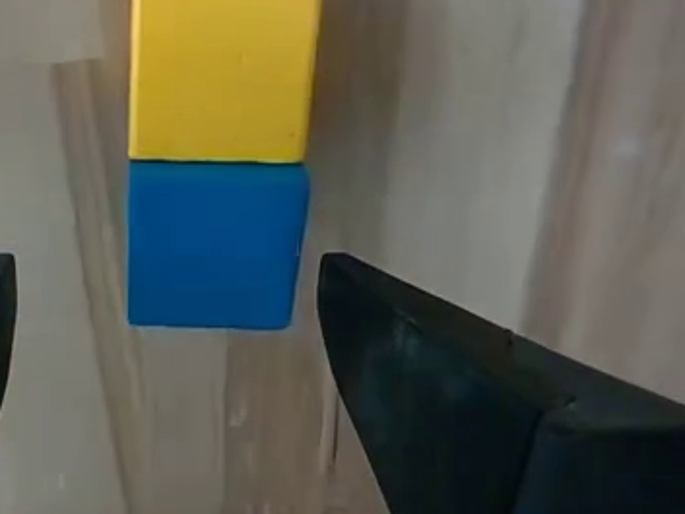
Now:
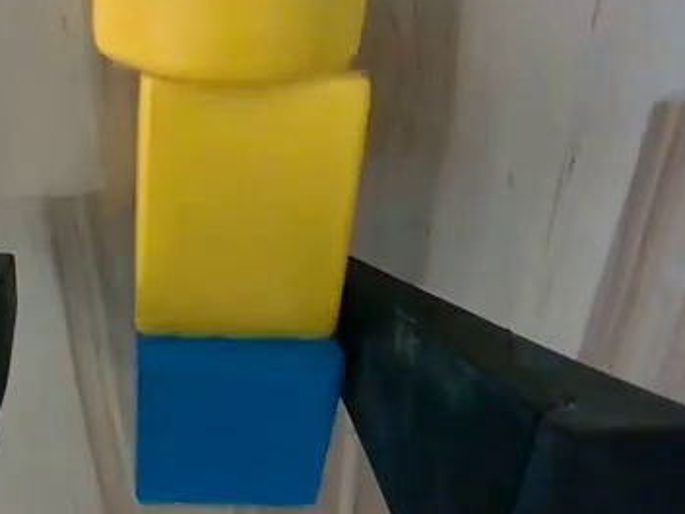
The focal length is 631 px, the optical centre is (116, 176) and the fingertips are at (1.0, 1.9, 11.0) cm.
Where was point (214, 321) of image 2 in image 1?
[196, 145]
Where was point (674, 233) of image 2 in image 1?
[616, 106]
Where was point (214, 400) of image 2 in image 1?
[196, 218]
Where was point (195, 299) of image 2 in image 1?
[179, 126]
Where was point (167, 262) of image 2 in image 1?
[155, 90]
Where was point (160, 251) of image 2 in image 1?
[148, 79]
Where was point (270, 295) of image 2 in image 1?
[245, 122]
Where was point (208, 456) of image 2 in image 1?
[191, 274]
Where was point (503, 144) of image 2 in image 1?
[457, 14]
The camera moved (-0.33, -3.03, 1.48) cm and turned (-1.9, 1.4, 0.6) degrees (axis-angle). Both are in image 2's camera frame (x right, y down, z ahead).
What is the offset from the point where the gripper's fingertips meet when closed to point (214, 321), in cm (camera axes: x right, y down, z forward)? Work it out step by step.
Same point in image 1: (196, 145)
Lens distortion: small
Corrected for the turn = (196, 145) rotated by (1.9, -1.4, -0.6) degrees = (180, 123)
Disparity in y = 123 - 321 = -198 px
Pixels from centre = 123 - 176 = -53 px
Depth = (focal length × move down - pixels from centre × move ahead) / disparity = (631 × (-3.03) - (-53) × 1.48) / (-198) = (-1911.93 - (-78.44)) / (-198) = -1833.49 / (-198) = 9.3 cm
Right of the camera = (x - centre x) × depth / focal length = (214 - 116) × 9.3 / 631 = 1.4 cm
Down from the camera = (y - centre y) × depth / focal length = (321 - 176) × 9.3 / 631 = 2.1 cm
Offset = (right, down, depth) - fingertips = (1.4, 2.1, 9.3) - (1.0, 1.9, 11.0) = (0.4, 0.2, -1.7) cm
Between the fingers? yes
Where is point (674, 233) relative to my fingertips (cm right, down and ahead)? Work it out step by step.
Same point in image 1: (616, 106)
Lens distortion: small
Corrected for the turn = (616, 106) rotated by (1.9, -1.4, -0.6) degrees = (593, 81)
Disparity in y = 81 - 233 = -152 px
Pixels from centre = 81 - 176 = -95 px
Depth = (focal length × move down - pixels from centre × move ahead) / disparity = (631 × (-3.03) - (-95) × 1.48) / (-152) = (-1911.93 - (-140.6)) / (-152) = -1771.33 / (-152) = 11.7 cm
Right of the camera ≈ 10.5 cm
Down from the camera ≈ 1.1 cm
Offset = (right, down, depth) - fingertips = (10.5, 1.1, 11.7) - (1.0, 1.9, 11.0) = (9.5, -0.8, 0.7) cm
Between the fingers? no
